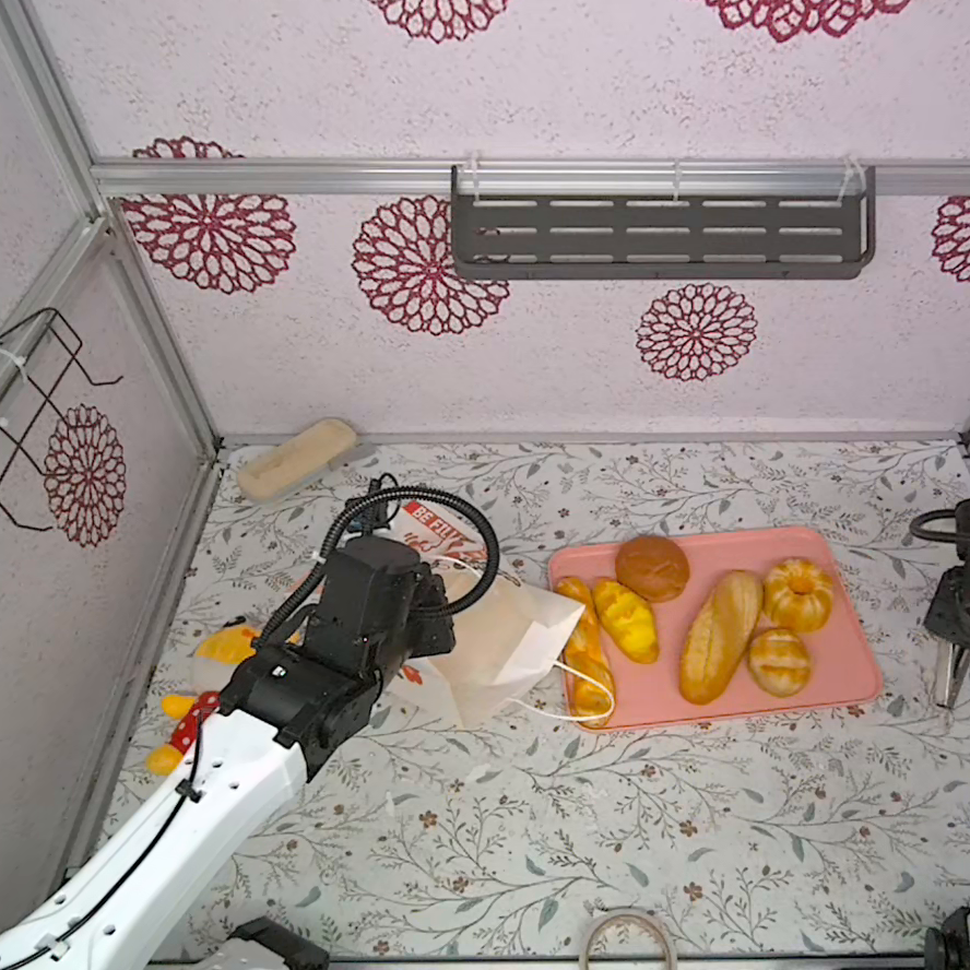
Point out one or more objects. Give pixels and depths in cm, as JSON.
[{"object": "clear tape roll", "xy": [669, 943], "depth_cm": 78.0}]
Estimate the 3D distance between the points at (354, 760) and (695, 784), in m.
0.385
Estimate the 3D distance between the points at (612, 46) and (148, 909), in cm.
86.7
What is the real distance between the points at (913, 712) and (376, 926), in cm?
64.2
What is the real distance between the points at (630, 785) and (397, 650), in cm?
38.2
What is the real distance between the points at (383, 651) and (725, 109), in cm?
70.2
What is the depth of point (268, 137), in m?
0.925
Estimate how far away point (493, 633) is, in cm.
95.5
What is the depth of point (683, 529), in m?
1.137
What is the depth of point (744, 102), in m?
0.901
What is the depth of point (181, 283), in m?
1.066
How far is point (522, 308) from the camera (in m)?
1.114
